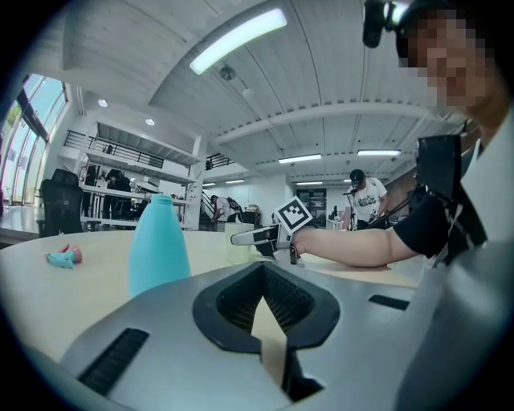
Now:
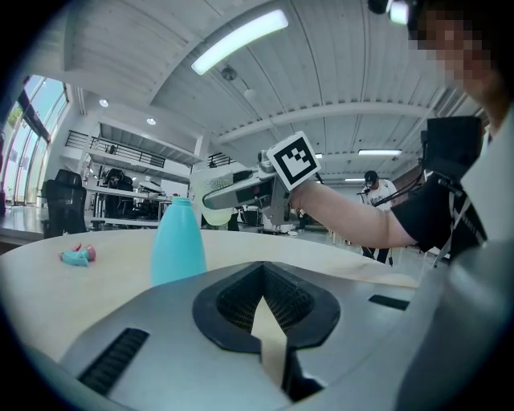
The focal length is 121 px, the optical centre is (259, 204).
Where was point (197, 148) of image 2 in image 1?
[196, 148]
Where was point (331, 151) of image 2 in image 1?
[330, 152]
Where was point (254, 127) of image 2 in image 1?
[252, 127]
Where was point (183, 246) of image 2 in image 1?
[162, 250]
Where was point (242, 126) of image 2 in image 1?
[240, 126]
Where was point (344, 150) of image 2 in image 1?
[344, 151]
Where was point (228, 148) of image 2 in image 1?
[227, 148]
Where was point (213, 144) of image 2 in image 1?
[211, 145]
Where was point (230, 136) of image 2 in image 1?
[229, 137]
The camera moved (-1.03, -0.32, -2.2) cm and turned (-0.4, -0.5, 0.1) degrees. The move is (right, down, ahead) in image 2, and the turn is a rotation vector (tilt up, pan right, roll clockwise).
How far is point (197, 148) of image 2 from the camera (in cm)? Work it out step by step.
Same point in image 1: (196, 148)
Lens distortion: too large to triangulate
Estimated depth ~ 247.6 cm
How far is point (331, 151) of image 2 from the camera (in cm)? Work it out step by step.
Same point in image 1: (330, 152)
Lens distortion: too large to triangulate
Estimated depth ~ 307.8 cm
